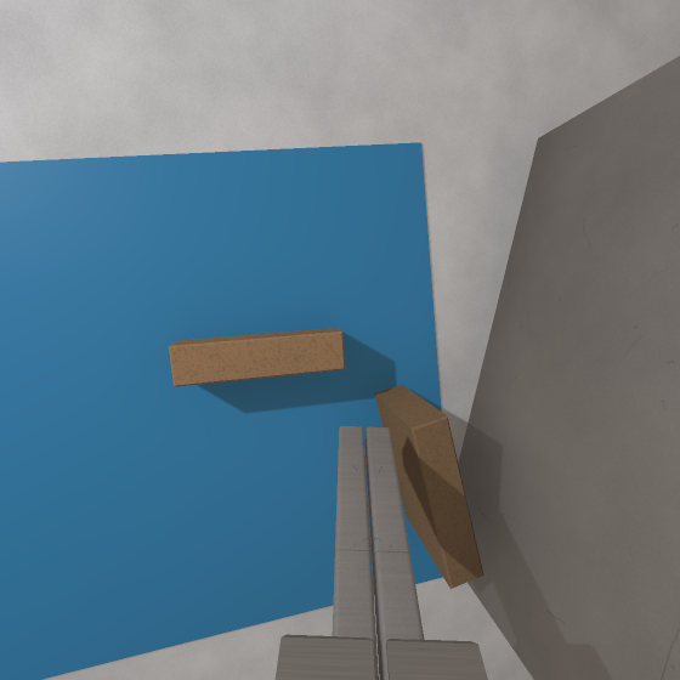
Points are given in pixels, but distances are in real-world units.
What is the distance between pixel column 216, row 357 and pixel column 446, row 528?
12.1 cm.

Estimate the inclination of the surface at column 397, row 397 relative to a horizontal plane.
90 degrees.

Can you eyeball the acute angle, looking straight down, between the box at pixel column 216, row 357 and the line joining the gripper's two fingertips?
5 degrees.

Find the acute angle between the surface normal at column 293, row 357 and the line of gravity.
0 degrees.

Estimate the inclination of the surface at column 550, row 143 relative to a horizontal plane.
90 degrees.

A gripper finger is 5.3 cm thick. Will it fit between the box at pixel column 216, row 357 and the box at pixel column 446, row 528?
No.

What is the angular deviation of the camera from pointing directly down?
13 degrees.

